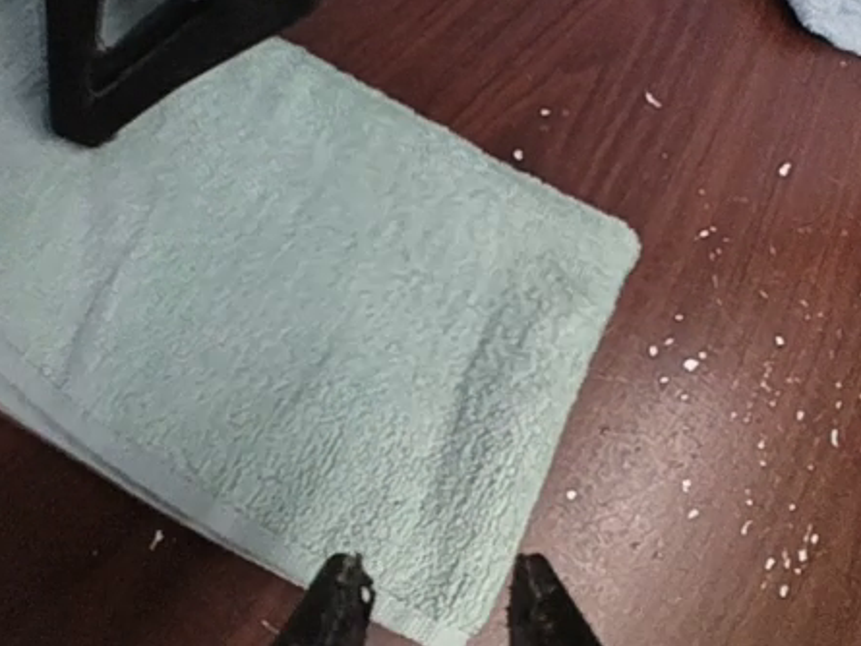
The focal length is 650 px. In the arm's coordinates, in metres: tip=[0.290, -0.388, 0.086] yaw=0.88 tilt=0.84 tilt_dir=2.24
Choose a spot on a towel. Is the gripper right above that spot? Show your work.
Towel: pixel (293, 314)
Where the gripper would land: (371, 549)
Gap right in the picture ~ -0.025 m
Gap up in the picture ~ 0.063 m
Picture right, in the arm's axes = (cos(yaw), sin(yaw)) = (cos(0.88), sin(0.88)) = (0.637, 0.771)
Picture up, in the arm's axes = (-sin(yaw), cos(yaw)) = (-0.771, 0.637)
Move = gap right * picture right + gap up * picture up = -0.025 * (0.637, 0.771) + 0.063 * (-0.771, 0.637) = (-0.064, 0.021) m
Target = tip + move = (0.290, -0.388) + (-0.064, 0.021) = (0.226, -0.367) m
Distance to move = sqrt((-0.064)**2 + 0.021**2) = 0.067 m
Lined up (within 0.02 m)? 0.067 >= 0.02, so no
